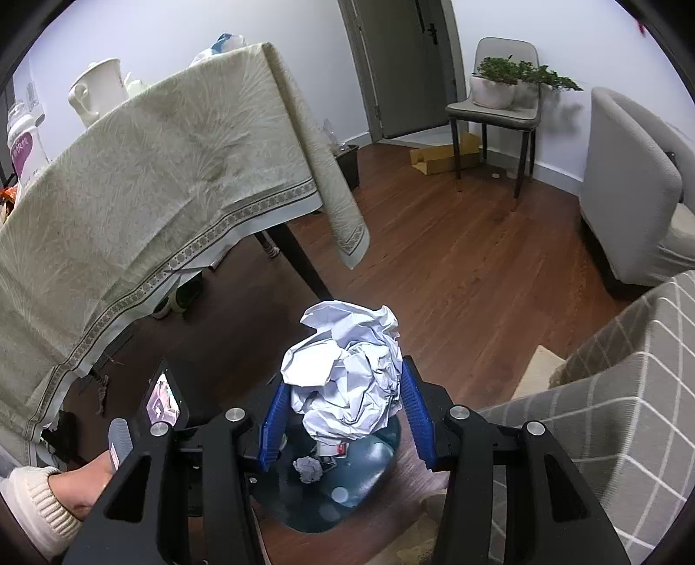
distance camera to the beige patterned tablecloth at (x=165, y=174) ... 261 mm
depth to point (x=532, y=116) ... 724 mm
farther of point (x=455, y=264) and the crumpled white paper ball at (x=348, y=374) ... Point (x=455, y=264)
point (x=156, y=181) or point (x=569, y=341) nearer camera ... Point (x=156, y=181)
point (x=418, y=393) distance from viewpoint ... 87 mm
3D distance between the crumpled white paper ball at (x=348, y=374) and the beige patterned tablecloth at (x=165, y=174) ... 341 mm
